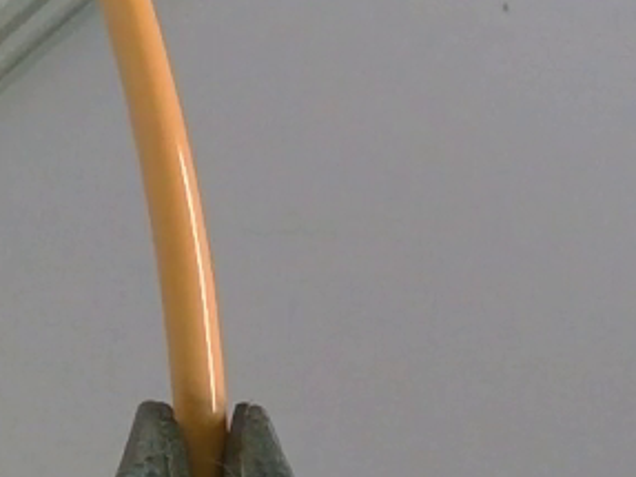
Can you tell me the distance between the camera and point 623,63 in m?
0.546

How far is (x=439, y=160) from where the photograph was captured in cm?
57.2

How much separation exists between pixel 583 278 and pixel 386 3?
0.657 feet

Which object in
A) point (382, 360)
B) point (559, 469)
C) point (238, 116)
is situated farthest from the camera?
point (238, 116)

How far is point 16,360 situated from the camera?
2.131 feet

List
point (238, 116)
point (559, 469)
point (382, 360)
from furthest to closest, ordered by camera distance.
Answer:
point (238, 116)
point (382, 360)
point (559, 469)

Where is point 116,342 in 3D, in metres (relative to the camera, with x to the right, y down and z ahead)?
(-0.136, 0.070, 0.628)

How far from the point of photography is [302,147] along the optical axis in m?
0.599

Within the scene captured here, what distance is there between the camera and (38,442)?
63.8 cm

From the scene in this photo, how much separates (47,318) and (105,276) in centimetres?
5.4

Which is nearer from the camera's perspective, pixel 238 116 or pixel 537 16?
pixel 537 16

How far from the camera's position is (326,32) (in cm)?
60.1

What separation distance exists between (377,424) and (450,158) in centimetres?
16.2

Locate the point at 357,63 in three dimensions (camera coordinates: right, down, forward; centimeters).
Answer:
(2.2, -10.5, 59.3)

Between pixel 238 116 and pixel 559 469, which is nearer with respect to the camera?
pixel 559 469

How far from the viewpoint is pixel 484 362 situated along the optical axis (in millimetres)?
553

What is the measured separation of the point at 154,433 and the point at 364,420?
45.9cm

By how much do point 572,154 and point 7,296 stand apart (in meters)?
0.384

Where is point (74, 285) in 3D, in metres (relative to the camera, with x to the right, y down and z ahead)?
(-0.167, 0.032, 0.641)

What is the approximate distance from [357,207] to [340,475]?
0.531ft

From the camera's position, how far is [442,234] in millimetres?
567

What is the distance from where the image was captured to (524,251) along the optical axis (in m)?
0.552
